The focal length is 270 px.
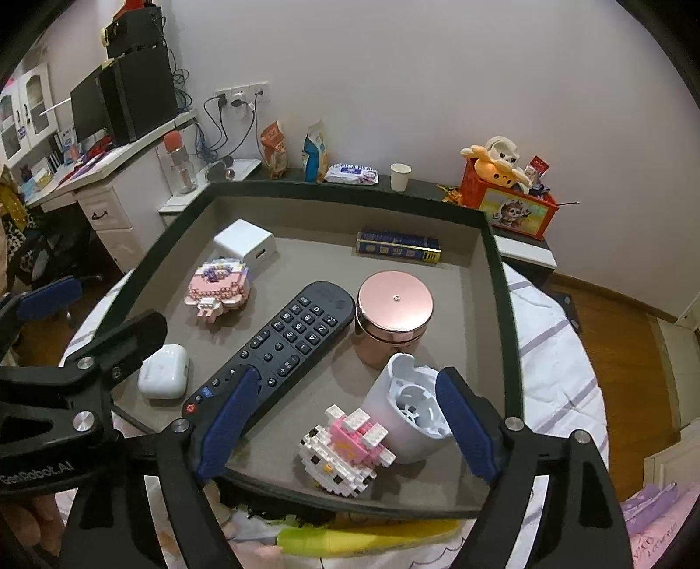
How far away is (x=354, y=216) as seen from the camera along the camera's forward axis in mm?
249

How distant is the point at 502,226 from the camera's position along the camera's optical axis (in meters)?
0.80

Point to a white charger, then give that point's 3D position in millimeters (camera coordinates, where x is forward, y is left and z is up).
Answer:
[245, 243], at (228, 89, 51)

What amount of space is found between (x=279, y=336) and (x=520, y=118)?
1.08 metres

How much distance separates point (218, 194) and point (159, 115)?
95.0cm

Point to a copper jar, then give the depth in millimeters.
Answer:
[394, 315], 149 millimeters

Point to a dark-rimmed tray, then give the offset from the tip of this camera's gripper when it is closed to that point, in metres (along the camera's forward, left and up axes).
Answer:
[512, 350], offset (0.007, -0.098, 0.007)

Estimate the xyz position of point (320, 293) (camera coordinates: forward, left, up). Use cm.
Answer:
(20.0, 1.8, 0.5)

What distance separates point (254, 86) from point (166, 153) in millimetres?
423

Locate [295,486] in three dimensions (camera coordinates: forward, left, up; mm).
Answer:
(135, 31, -114)

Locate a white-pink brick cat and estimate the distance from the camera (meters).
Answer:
[346,451], 0.117 meters

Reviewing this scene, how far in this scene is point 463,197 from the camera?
87.5 centimetres

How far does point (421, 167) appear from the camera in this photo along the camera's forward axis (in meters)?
0.94

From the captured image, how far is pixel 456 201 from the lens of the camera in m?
0.88

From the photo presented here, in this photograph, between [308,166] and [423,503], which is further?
[308,166]

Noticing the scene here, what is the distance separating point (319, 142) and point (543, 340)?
3.038 feet

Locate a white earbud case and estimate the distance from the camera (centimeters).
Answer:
(164, 372), 15.6 centimeters

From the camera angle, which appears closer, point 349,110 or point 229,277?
point 229,277

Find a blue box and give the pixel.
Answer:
[398, 245]

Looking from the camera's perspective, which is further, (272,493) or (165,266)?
(165,266)

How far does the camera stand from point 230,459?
0.467 feet

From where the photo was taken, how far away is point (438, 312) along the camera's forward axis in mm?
215

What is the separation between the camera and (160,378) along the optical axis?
0.15 metres
